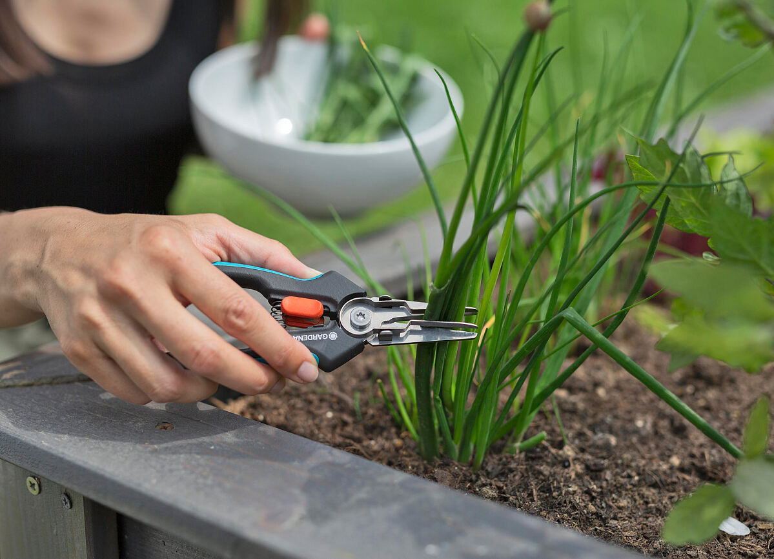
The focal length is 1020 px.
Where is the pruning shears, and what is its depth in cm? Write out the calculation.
Position in the image: (342, 315)
Edges: (214, 264), (472, 338)
Apparent size = √((472 - 214)² + (338 - 264)²) = 268 px
Real size ≈ 14.2 cm
Distance from the camera = focal length × real size / apparent size = 1020 × 14.2 / 268 = 54.0 cm
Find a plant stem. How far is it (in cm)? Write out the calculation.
Position in the image: (649, 381)
Edges: (563, 310), (742, 456)
Apparent size = √((742 - 563)² + (456 - 310)²) = 231 px
Real size ≈ 10.6 cm
Distance from the camera = focal length × real size / apparent size = 1020 × 10.6 / 231 = 46.8 cm
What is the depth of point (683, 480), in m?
0.596
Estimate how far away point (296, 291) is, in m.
0.537
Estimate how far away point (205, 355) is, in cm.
48.5
